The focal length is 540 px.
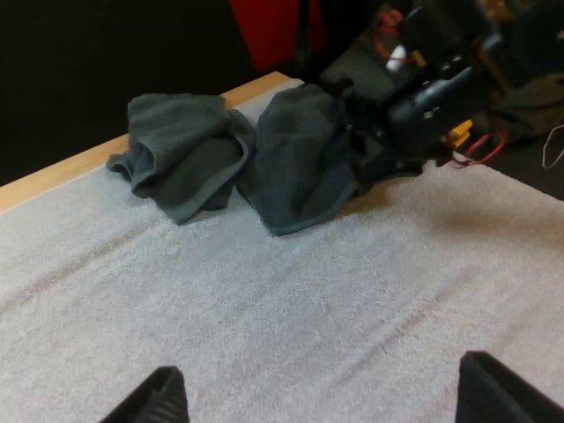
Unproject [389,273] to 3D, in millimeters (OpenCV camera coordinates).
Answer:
(89, 49, 499)

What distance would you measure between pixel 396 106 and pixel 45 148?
0.495 metres

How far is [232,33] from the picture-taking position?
98.2cm

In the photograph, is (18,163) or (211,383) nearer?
(211,383)

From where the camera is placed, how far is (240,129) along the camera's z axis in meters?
0.623

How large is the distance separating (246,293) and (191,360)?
78 mm

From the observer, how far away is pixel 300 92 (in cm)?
68.1

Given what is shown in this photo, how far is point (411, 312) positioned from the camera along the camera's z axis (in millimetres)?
466

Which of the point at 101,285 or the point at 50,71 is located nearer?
the point at 101,285

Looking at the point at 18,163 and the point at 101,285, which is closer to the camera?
the point at 101,285

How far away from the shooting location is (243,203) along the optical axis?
1.868ft

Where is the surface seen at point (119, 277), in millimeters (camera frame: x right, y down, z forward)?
(-156, 50, 480)

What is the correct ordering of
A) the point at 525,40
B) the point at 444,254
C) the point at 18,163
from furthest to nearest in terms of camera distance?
the point at 18,163 > the point at 444,254 > the point at 525,40

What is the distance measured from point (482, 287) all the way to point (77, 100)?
617 millimetres

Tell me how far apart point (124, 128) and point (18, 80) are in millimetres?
148

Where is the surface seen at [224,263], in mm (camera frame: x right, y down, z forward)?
(-65, 40, 499)

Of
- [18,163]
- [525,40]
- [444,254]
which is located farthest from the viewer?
[18,163]

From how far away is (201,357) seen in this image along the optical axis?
424mm

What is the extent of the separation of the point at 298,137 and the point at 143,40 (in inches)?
15.92

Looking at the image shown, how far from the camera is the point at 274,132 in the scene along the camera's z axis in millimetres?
604

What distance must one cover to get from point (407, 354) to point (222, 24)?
28.82 inches

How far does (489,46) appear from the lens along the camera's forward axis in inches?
15.87

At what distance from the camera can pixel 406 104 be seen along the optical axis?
45.9cm
